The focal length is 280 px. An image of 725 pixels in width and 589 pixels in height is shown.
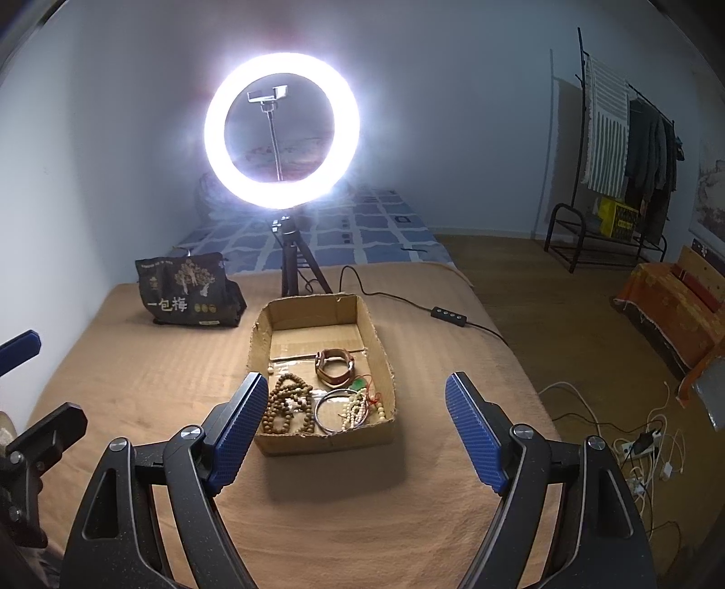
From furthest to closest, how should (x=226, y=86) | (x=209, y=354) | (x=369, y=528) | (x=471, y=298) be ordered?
(x=471, y=298), (x=209, y=354), (x=226, y=86), (x=369, y=528)

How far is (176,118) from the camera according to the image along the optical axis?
80.2 centimetres

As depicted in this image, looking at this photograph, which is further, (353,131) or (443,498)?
(353,131)

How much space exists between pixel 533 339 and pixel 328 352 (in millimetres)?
905

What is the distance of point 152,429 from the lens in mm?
297

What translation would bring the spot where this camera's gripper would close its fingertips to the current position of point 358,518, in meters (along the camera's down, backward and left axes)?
(0.194, -0.100, 0.000)

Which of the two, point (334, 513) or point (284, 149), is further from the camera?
point (284, 149)

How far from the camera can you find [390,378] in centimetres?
32.3

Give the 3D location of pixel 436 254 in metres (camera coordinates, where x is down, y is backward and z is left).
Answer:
(-0.136, -0.781, -0.229)

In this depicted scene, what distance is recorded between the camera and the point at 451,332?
0.48 metres

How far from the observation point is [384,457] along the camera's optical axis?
0.29 metres

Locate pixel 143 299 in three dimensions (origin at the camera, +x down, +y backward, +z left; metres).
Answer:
(-0.004, -0.472, 0.459)

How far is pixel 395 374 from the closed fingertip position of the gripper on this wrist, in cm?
29.0

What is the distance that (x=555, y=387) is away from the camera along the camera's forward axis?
2.342 ft

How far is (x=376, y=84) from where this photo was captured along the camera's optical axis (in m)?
1.25

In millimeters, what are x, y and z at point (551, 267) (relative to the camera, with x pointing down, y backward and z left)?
(-208, -1433, -1220)

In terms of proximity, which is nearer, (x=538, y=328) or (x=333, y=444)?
(x=333, y=444)

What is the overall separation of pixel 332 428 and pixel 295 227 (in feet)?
1.08

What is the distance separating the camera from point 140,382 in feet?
1.20

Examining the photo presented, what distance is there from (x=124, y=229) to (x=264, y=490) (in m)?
0.86

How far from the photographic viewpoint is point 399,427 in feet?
1.08

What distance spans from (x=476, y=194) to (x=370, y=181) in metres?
0.72

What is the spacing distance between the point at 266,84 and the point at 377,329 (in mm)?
455

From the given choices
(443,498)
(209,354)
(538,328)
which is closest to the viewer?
(443,498)

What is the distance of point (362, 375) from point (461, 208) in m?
1.67

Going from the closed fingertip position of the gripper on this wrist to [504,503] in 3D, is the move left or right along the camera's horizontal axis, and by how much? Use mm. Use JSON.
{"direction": "right", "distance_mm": 36}

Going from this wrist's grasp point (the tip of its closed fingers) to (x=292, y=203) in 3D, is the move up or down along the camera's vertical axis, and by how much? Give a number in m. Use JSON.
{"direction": "up", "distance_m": 0.193}
